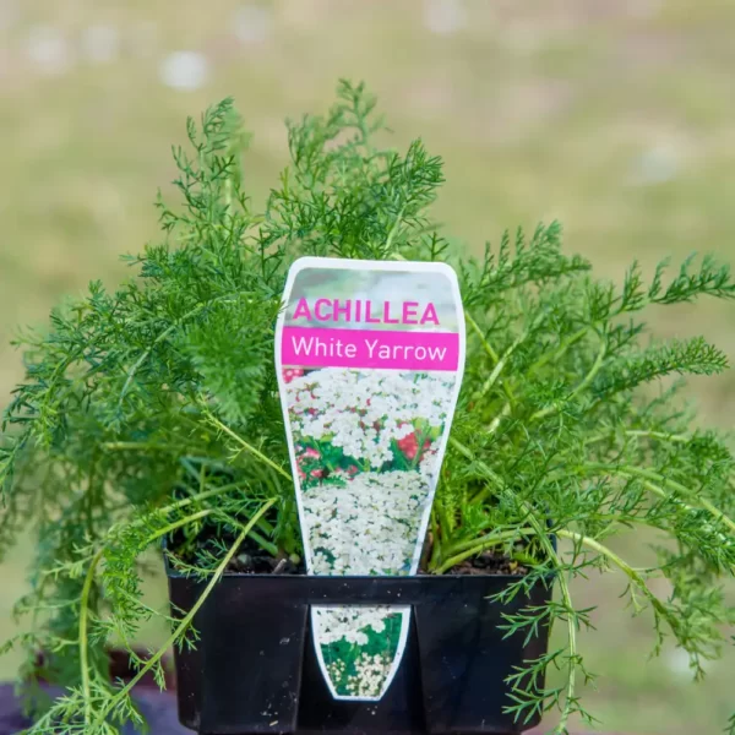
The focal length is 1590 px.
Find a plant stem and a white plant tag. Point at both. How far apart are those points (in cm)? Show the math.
Plant stem: pixel (185, 618), depth ≈ 44.2 cm
White plant tag: pixel (368, 437), depth ≈ 45.2 cm
Offset in the image plane ≈ 7.1 cm
Depth offset = 45.2 - 44.2 = 1.0 cm
Total distance = √(offset in the image plane² + depth offset²) = √(7.1² + 1.0²) = 7.2 cm
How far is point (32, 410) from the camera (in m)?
0.45
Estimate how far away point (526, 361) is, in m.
0.50
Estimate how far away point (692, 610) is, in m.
0.48
